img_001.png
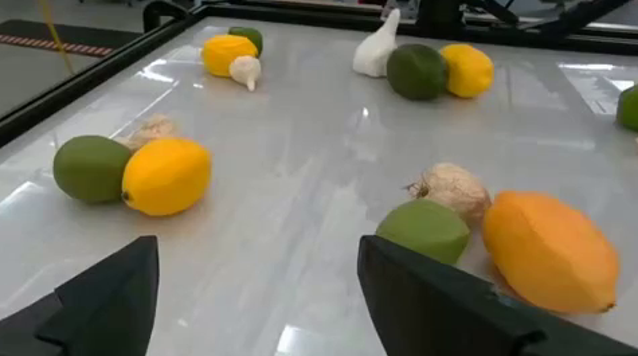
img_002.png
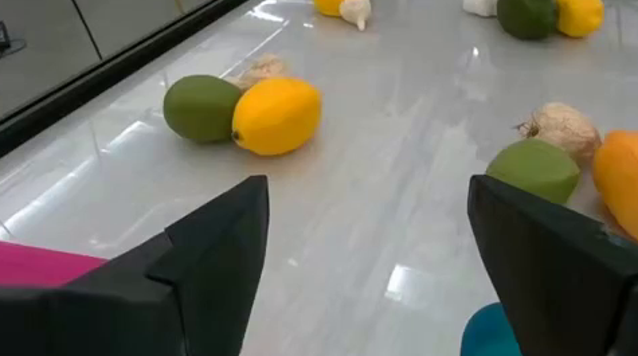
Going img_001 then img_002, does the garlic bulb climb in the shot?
yes
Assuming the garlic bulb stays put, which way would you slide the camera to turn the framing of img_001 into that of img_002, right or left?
left
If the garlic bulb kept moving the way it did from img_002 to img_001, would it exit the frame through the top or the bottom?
the bottom
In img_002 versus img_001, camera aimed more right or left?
left
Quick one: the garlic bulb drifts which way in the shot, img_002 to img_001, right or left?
left
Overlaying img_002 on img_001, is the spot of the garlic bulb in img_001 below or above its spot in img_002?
below
